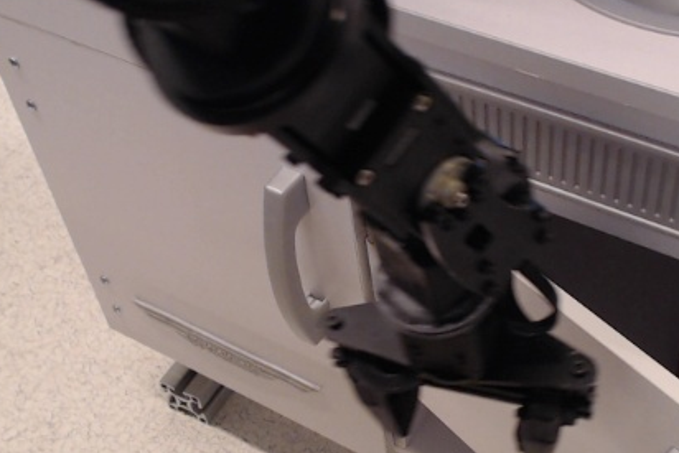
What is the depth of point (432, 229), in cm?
26.0
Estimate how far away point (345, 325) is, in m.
0.370
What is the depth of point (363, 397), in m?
0.385
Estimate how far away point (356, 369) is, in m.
0.375
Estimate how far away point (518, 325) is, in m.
0.360
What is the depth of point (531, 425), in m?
0.361
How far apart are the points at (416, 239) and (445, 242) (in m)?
0.023
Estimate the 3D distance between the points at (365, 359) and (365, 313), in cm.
1.8
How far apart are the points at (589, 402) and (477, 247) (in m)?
0.100
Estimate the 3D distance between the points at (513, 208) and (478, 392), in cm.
11.0
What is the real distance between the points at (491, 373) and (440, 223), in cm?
10.4
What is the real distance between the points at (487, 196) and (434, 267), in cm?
3.0
